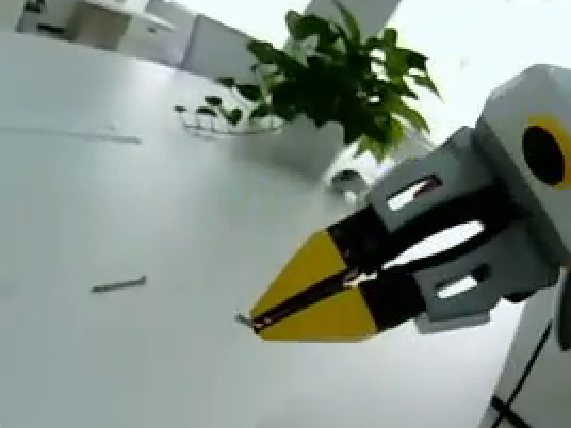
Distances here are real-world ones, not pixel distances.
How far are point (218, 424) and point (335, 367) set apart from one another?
150 millimetres

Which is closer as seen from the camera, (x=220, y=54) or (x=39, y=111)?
(x=39, y=111)

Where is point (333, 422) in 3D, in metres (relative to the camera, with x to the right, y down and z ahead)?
(0.037, 0.157, 0.311)

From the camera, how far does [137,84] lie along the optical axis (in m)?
0.927

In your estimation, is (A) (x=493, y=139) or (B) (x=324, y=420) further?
(B) (x=324, y=420)

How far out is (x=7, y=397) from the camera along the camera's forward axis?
0.192m

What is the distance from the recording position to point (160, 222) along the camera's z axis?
0.450 m

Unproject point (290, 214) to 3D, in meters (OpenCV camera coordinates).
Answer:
(0.008, 0.000, 0.678)

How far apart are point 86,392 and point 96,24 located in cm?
369.3

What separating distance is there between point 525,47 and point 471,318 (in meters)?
2.613

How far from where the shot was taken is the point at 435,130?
2.503 metres

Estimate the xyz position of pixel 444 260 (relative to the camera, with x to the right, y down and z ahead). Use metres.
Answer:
(0.066, 0.019, 0.179)

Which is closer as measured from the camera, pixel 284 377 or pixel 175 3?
pixel 284 377

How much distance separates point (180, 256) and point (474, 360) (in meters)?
0.413

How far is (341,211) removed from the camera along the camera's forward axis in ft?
2.751

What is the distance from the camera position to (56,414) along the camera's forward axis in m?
0.201

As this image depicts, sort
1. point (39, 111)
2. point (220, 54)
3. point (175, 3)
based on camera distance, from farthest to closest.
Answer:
1. point (175, 3)
2. point (220, 54)
3. point (39, 111)

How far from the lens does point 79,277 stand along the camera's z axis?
1.018 feet

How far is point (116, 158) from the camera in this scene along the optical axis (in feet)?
1.746

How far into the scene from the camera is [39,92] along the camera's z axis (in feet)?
1.968

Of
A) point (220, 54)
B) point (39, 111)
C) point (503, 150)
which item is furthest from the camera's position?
point (220, 54)

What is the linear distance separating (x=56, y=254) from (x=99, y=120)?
360 mm

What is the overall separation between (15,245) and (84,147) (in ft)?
0.790
